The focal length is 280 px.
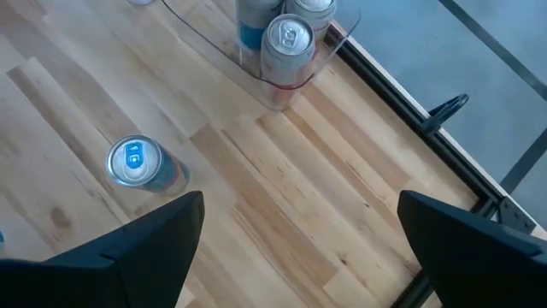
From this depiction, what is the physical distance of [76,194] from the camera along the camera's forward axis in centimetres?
37.8

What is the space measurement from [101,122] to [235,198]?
0.224 metres

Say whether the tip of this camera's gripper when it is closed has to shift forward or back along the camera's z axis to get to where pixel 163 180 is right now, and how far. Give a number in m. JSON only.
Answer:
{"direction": "forward", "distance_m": 0.181}

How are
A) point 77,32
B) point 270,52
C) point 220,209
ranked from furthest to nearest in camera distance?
1. point 77,32
2. point 220,209
3. point 270,52

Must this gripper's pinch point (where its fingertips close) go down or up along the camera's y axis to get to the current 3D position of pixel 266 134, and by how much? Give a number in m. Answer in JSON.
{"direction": "up", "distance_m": 0.049}

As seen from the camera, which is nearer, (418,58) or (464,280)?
(464,280)

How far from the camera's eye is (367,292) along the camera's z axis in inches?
15.43

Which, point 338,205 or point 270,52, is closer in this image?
point 270,52

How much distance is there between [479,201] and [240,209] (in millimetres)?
373

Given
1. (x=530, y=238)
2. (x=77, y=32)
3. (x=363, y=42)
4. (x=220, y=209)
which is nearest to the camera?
(x=530, y=238)

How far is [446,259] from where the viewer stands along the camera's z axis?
8.1 centimetres

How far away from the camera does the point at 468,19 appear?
5.127ft

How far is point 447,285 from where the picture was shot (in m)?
0.081

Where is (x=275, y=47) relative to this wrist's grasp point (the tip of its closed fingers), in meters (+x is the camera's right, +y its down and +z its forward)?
(-0.014, -0.140, 0.206)

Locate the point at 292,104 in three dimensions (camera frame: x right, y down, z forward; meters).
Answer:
(0.022, -0.078, 0.438)

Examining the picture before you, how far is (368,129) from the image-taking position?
44.3cm

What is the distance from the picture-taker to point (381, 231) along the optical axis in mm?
412

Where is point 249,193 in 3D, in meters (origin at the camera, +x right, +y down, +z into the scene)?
(-0.042, 0.057, 0.403)

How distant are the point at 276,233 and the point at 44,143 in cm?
35.1

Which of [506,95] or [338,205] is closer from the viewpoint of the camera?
[338,205]

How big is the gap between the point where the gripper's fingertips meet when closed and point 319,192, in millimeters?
311

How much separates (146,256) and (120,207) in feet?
1.203

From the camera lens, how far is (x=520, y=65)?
1533 millimetres

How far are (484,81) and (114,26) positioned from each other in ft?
5.702

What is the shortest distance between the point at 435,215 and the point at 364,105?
389 millimetres

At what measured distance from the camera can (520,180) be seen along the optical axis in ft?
4.578

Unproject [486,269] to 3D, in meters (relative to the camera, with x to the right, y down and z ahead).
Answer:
(0.051, 0.028, 0.067)
